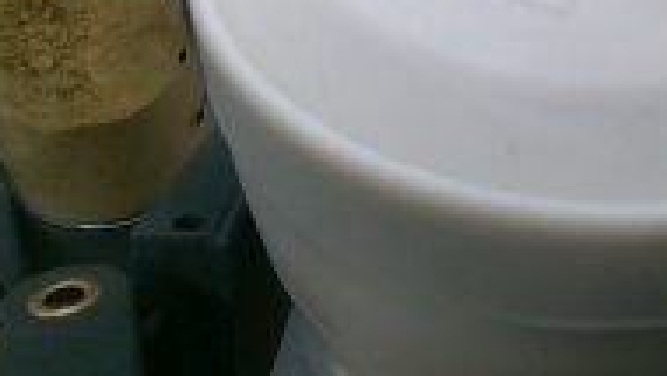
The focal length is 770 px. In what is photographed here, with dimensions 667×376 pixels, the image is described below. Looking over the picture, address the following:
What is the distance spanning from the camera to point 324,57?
0.054 meters

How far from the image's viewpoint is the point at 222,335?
7.9 centimetres

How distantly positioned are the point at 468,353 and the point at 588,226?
1.7 cm

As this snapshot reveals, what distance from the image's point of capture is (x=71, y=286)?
0.074 metres

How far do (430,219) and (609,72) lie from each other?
0.65 inches

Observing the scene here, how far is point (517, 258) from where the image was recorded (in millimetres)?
48

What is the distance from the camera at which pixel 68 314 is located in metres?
0.071

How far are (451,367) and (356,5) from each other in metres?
0.029

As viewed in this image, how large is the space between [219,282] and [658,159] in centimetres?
4.4

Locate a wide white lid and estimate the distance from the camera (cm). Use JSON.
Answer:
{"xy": [584, 82], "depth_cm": 5.0}

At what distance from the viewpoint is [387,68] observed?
53mm

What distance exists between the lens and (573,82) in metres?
0.050

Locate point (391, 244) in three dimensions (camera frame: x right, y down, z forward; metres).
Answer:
(0.004, 0.004, 0.052)

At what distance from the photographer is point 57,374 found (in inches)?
2.53

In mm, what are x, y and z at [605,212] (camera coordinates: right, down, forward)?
(17, 2, 45)
